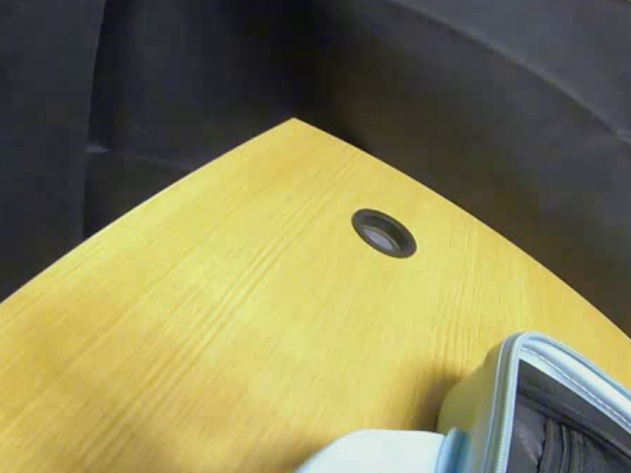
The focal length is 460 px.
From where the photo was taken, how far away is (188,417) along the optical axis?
15.4cm

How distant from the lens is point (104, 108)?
1.495 feet

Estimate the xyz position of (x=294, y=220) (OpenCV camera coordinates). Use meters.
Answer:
(-0.013, -0.012, 0.281)

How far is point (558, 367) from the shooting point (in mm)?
189

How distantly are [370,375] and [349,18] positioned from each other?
35.6cm

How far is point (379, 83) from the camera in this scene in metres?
0.404

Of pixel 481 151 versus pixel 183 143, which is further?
pixel 183 143

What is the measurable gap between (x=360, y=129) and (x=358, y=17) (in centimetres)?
13.0

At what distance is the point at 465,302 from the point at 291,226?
130 mm

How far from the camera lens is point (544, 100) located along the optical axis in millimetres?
352

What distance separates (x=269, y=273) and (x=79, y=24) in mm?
362

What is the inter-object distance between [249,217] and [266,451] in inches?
6.13

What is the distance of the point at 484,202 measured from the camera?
42.2 cm

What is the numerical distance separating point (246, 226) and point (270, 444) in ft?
0.470

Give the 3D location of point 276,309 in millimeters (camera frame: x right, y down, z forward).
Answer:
(-19, 41, 216)

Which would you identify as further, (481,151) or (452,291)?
(481,151)

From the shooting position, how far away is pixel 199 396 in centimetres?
16.3

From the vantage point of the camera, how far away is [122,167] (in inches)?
19.65

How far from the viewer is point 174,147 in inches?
19.31

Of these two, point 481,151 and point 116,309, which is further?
point 481,151

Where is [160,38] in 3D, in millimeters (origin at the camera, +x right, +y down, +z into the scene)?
(-146, -249, 416)

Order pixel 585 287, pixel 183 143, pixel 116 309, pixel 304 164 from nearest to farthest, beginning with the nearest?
1. pixel 116 309
2. pixel 304 164
3. pixel 585 287
4. pixel 183 143

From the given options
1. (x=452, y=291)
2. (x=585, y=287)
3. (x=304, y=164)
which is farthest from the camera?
(x=585, y=287)
